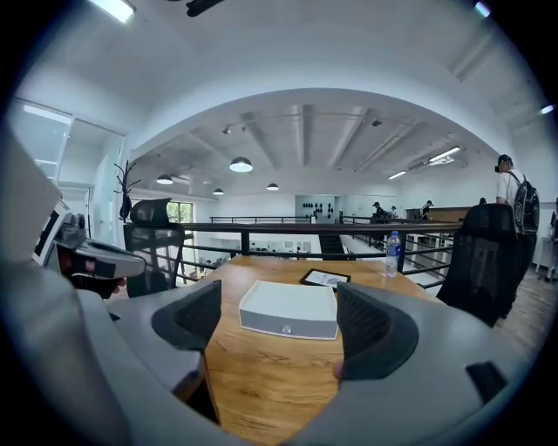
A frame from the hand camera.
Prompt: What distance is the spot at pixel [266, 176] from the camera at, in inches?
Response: about 245.8in

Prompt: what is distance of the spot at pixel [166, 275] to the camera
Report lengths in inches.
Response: about 20.3in

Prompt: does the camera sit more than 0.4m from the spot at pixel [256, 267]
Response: yes

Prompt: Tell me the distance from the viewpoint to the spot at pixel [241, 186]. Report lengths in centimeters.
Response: about 645.4cm

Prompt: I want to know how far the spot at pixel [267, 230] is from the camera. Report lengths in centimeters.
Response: about 98.5cm

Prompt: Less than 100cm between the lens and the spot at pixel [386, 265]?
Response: yes

